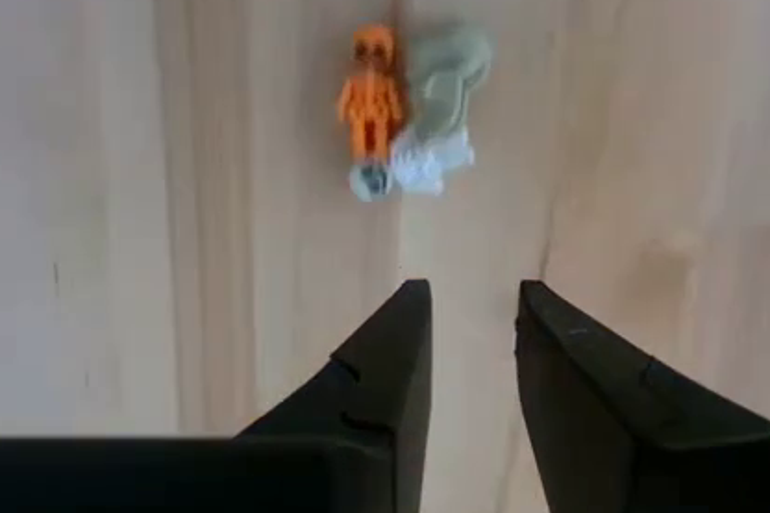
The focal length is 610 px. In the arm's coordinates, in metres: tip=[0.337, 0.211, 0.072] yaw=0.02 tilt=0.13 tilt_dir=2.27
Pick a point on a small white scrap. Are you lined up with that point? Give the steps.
Small white scrap: at (424, 165)
Spot straight below the gripper: (484, 214)
Gap right in the image ~ -0.016 m
Gap up in the image ~ 0.017 m
Image right, in the arm's axes = (cos(yaw), sin(yaw)) = (cos(0.02), sin(0.02)) = (1.000, 0.020)
Image up, in the arm's axes = (-sin(yaw), cos(yaw)) = (-0.020, 1.000)
Move = gap right * image right + gap up * image up = -0.016 * (1.000, 0.020) + 0.017 * (-0.020, 1.000) = (-0.016, 0.017) m
Target = tip + move = (0.337, 0.211) + (-0.016, 0.017) = (0.321, 0.228) m
Length of the move = sqrt((-0.016)**2 + 0.017**2) = 0.023 m
Lined up (within 0.02 m)? 0.023 >= 0.02, so no
